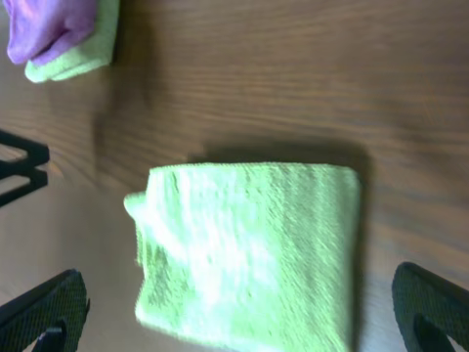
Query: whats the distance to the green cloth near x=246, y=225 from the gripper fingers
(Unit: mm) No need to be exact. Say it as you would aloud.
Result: Ninety-one millimetres.
